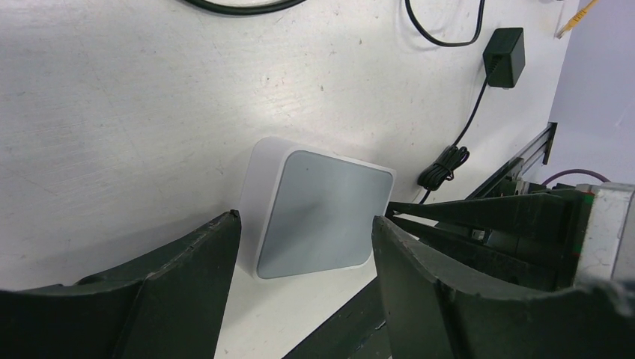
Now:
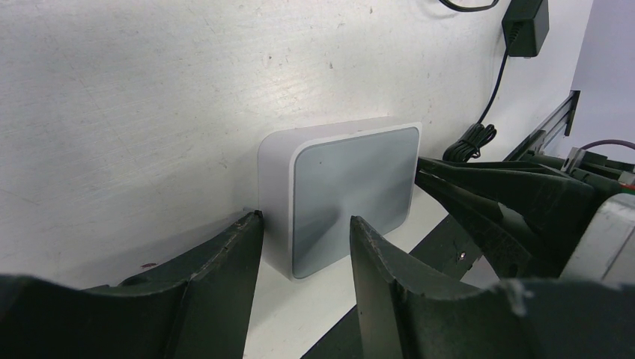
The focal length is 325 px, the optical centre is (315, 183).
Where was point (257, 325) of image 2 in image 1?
[239, 325]
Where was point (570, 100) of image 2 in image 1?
[548, 131]
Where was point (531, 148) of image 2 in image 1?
[509, 174]
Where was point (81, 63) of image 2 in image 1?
[106, 75]
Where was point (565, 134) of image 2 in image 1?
[543, 163]
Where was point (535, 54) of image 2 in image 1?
[512, 85]
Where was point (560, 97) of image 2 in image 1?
[538, 128]
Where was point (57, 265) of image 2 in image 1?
[66, 251]
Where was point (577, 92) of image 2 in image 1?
[555, 124]
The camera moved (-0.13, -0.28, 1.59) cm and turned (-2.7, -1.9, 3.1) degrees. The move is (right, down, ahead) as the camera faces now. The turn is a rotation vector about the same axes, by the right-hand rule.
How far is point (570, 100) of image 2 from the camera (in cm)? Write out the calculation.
Match in image 1: (548, 131)
Lens distortion: small
Without the rotation = (548, 131) rotated by (2.7, 1.9, -3.1) degrees = (563, 100)
Parallax in x = 563 - 570 = -7 px, too small to triangulate
Estimated depth ≈ 61.6 cm
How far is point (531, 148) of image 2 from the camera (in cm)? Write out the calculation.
Match in image 1: (509, 174)
Lens distortion: small
Without the rotation = (509, 174) rotated by (2.7, 1.9, -3.1) degrees = (523, 147)
Parallax in x = 523 - 531 = -8 px, too small to triangulate
Estimated depth ≈ 46.7 cm
